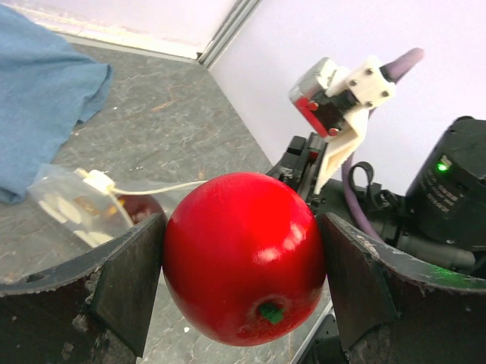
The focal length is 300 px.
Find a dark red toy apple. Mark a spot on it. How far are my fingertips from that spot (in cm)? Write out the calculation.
Where the fingertips would meet: pixel (242, 219), depth ~ 14.9 cm
Dark red toy apple: pixel (244, 267), depth ~ 10.9 cm
Ahead = object depth - fingertip depth = 10.9 - 14.9 = -4.0 cm
Right of the fingertips ~ 0.1 cm
Down from the fingertips ~ 1.2 cm
Straight-line distance = sqrt(ahead**2 + right**2 + down**2) = sqrt((-4.0)**2 + 0.1**2 + 1.2**2) = 4.2 cm
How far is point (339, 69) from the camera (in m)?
0.178
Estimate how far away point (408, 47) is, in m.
0.616
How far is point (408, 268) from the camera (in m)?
0.079
